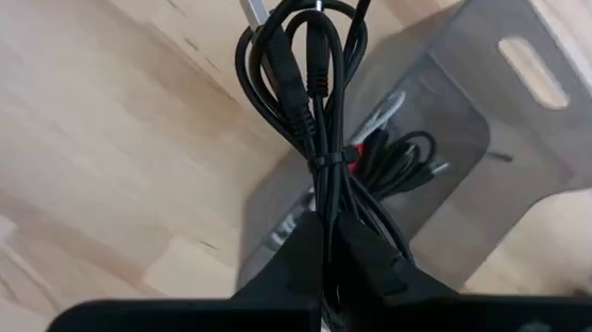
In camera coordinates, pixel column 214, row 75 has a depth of 21.6cm.
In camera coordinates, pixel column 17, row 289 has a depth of 22.0cm.
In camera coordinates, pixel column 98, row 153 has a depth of 21.2cm.
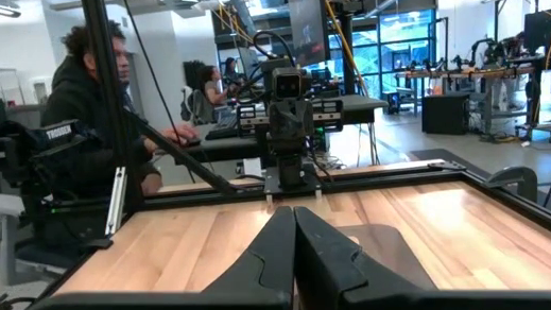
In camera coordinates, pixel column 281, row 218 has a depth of 9.5cm.
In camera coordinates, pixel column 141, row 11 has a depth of 478.2cm.
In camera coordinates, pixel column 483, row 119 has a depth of 475.7cm.
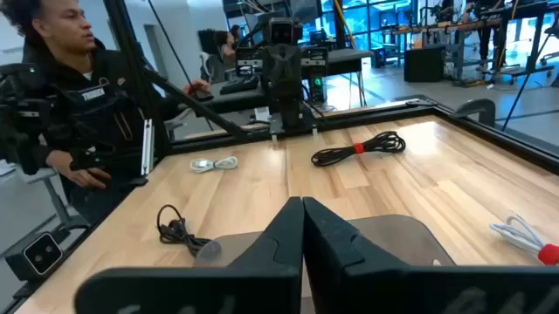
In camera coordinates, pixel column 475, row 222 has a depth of 35.1cm.
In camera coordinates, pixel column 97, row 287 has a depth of 3.5cm.
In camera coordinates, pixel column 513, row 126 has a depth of 277.3cm.
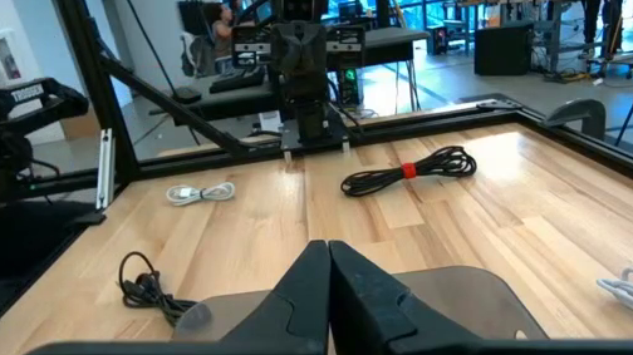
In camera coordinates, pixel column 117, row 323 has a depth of 37.7cm.
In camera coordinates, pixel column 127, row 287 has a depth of 41.4cm.
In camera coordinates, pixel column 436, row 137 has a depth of 75.4cm.
